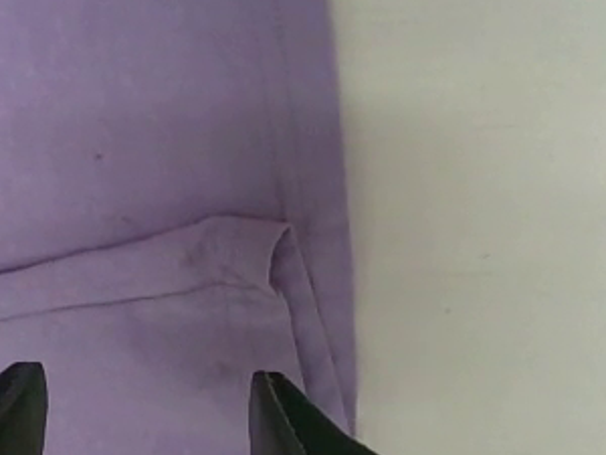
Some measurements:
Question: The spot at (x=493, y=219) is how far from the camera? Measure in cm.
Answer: 25.5

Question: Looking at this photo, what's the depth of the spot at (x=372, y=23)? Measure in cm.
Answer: 22.3

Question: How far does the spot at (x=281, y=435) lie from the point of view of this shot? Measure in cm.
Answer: 11.0

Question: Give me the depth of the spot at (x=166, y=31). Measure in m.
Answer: 0.218

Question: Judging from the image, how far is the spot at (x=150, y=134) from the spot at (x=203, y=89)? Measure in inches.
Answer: 0.8

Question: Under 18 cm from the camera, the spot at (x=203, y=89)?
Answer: no

